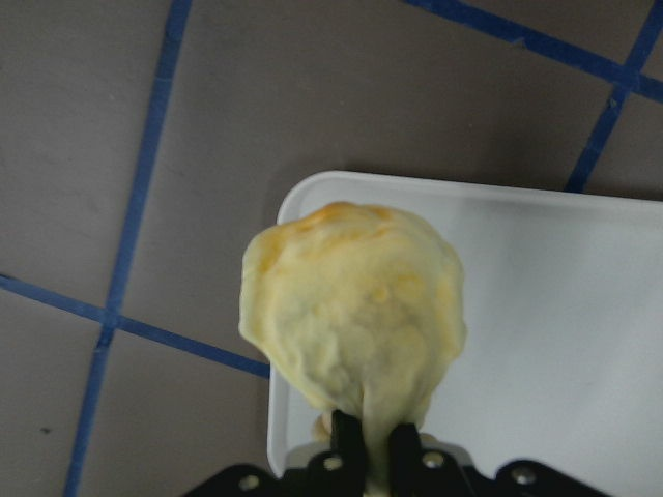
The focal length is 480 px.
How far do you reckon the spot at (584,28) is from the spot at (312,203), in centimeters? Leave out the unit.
17
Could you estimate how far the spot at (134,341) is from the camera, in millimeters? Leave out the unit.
312
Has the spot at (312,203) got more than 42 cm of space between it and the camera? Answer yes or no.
no
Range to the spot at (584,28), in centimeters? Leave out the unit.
25
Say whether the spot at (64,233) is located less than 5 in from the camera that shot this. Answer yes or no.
no
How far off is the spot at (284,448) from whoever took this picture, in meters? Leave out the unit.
0.32
